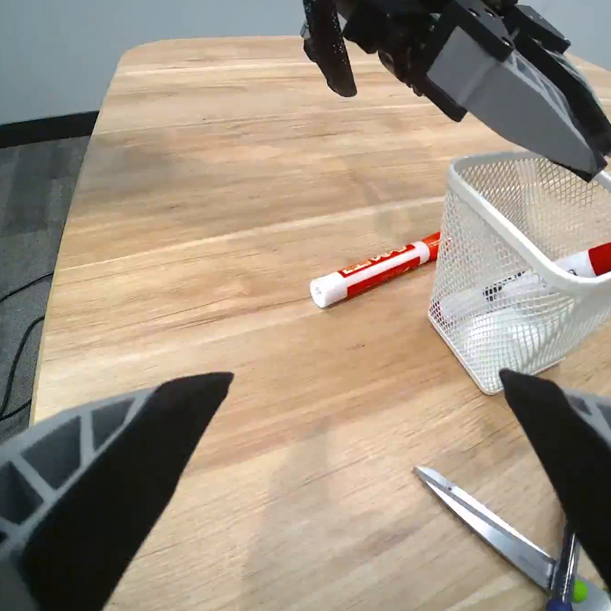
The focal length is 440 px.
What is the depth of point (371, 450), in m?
0.218
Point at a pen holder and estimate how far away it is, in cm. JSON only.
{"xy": [509, 309], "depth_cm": 20.4}
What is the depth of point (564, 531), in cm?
18.9
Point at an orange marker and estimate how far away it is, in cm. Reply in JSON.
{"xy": [380, 268], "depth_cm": 29.6}
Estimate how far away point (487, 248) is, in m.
0.204
